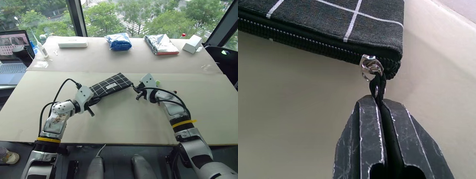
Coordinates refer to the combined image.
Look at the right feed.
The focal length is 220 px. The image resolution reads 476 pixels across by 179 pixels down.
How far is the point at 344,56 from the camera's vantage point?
107 millimetres

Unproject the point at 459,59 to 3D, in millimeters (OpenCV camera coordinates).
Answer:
(73, -22, 152)

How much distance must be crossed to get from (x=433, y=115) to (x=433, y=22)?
85 mm

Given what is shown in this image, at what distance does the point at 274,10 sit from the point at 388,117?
79 millimetres

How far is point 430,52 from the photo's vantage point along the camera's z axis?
15.3cm

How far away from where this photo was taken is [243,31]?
0.11 m

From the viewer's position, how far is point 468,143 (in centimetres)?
11.6

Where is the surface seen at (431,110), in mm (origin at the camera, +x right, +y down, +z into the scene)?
(43, 12, 126)

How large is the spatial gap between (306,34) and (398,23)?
0.178ft

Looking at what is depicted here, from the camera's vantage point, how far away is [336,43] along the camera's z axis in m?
0.10

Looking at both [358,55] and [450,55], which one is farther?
[450,55]

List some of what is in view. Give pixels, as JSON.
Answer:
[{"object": "shiny silver metal ring", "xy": [371, 65]}]

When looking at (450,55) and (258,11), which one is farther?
(450,55)

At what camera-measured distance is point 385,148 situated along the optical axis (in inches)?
2.42

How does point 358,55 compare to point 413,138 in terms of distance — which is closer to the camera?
point 413,138

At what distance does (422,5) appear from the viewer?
18.3 centimetres

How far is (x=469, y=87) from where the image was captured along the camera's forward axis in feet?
0.45
